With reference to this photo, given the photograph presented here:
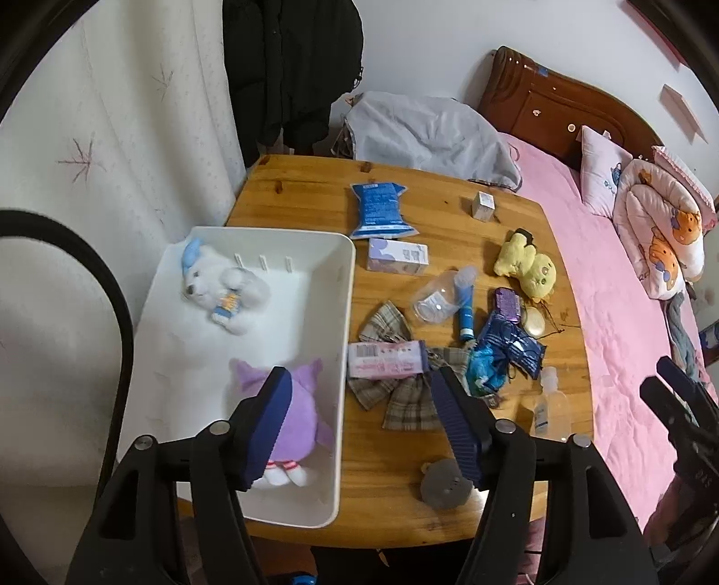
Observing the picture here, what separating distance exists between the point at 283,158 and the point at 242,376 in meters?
0.410

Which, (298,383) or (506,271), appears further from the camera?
(506,271)

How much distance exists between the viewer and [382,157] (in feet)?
2.285

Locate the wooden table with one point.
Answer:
(304,189)

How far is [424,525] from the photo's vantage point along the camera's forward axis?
0.775 ft

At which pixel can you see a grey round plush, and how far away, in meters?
(444, 485), 0.247 meters

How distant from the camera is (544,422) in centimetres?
27.6

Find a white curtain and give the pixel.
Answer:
[110,156]

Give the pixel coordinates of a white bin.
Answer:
(345, 288)

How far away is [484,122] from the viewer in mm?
689

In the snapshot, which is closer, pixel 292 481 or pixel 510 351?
pixel 292 481

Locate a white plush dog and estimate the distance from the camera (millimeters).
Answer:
(222, 288), 301 millimeters

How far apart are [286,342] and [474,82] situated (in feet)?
3.699

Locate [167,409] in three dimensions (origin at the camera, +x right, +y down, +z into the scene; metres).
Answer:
(-0.237, 0.144, 0.261)

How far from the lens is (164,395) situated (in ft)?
0.875

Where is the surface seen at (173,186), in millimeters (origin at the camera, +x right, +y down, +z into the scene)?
(-279, -161, 327)

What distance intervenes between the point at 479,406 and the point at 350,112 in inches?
32.35

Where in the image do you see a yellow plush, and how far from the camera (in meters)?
(528, 263), 0.378 meters

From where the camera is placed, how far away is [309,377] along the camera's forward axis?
0.278 m

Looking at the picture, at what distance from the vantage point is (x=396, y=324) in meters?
0.349

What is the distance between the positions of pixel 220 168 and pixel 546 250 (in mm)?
605

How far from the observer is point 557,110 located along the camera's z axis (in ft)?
2.321

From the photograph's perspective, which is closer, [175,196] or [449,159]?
[175,196]
